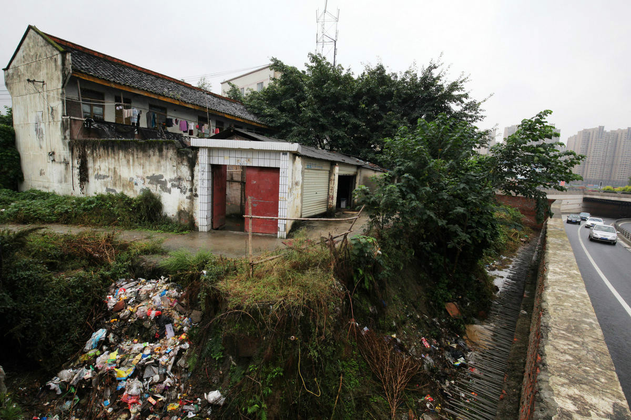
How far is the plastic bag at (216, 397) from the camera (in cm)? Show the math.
Opposite edges: (204, 397), (225, 397)
True size ≈ 25.9 cm
Size in pixels = 225 - 204 = 21 px
Focal length ≈ 280 px
Depth = focal length × true size / size in pixels = 280 × 25.9 / 21 = 345.3 cm
